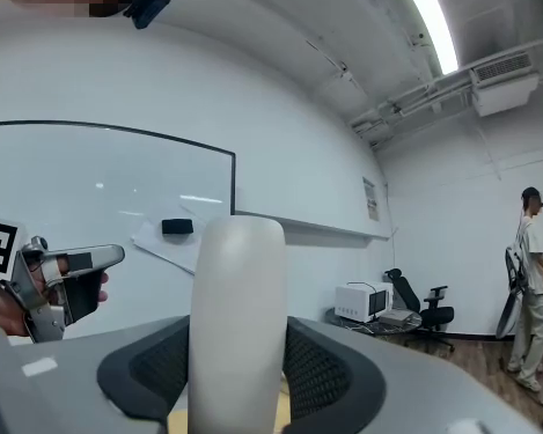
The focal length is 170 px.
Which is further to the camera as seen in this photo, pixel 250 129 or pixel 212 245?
pixel 250 129

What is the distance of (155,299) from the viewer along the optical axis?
485 mm

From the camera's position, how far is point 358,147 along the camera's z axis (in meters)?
2.476

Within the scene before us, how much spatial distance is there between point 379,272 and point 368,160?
1700 millimetres

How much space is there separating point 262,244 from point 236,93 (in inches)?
58.43

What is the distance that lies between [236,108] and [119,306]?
4.370ft

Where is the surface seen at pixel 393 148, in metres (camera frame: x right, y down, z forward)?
(2.106, -1.201, 2.745)

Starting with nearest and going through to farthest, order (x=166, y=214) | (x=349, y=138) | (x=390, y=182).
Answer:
(x=166, y=214), (x=349, y=138), (x=390, y=182)

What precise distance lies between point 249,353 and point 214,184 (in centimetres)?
74.2

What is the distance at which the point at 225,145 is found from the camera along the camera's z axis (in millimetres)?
1006

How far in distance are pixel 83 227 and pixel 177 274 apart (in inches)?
14.75

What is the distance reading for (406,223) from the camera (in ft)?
8.141

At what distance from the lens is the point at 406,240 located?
96.26 inches

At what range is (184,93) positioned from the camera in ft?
2.964

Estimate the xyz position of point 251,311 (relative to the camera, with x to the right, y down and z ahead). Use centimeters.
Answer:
(-0.8, 4.4, 7.4)

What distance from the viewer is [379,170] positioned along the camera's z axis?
2.864 m

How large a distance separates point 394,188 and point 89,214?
353.4 centimetres

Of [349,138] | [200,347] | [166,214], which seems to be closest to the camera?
[200,347]

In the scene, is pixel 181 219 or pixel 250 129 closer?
pixel 181 219

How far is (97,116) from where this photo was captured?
55.5 centimetres

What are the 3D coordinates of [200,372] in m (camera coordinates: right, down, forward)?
(-0.032, 0.074, 0.060)

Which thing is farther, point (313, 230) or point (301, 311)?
point (313, 230)

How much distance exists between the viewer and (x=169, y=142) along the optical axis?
0.648 m
